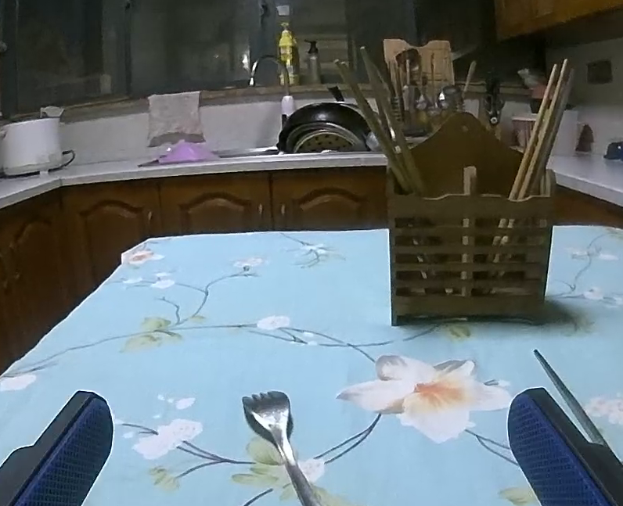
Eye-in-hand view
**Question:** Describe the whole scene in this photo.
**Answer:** A table with a light blue floral cloth stands in a kitchen, holding a metal fork and a slatted wooden holder with chopsticks in it. Behind it are brown wooden cabinets and a pale counter with a sink, dark cookware and a yellow bottle near the window. Two dark blue gripper fingers show at the bottom corners.

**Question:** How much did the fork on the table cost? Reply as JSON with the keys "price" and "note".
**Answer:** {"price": null, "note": "The photo can't show what the fork cost."}

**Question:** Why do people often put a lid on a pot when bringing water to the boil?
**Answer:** A lid traps heat and steam, so the water boils faster and uses less energy.

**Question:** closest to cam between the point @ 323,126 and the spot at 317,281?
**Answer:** the spot at 317,281

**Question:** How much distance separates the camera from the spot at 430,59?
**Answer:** 1.93 meters

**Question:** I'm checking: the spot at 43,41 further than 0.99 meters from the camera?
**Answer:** yes

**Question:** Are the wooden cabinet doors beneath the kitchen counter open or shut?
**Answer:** The cabinet doors under the counter are shut.

